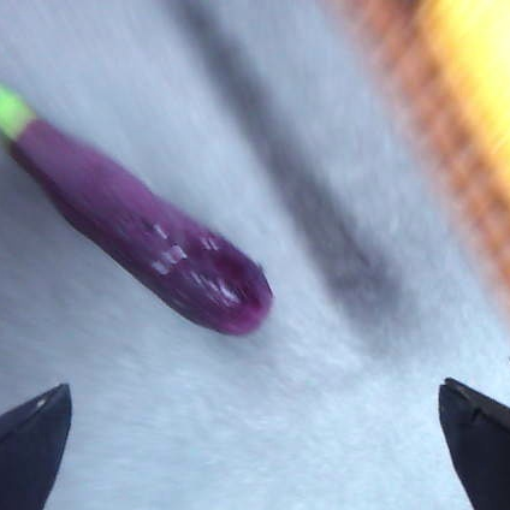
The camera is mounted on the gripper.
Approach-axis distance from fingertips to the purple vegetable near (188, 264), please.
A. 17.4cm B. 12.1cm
B.
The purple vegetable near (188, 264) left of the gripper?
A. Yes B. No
A.
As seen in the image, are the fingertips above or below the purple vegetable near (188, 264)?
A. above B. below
B.
